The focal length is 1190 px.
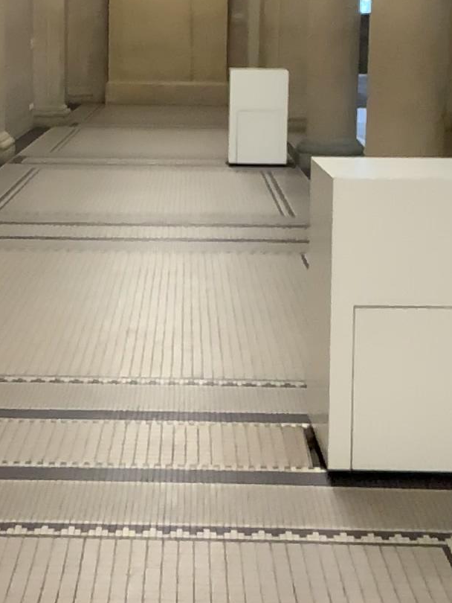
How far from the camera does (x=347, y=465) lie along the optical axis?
160 inches

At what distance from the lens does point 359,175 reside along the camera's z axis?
3.87m

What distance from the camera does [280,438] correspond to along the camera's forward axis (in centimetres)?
437

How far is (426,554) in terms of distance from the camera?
3474mm

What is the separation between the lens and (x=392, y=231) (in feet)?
12.7

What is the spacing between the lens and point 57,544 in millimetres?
3466

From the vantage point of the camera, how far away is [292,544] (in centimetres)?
352

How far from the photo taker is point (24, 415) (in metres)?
4.51
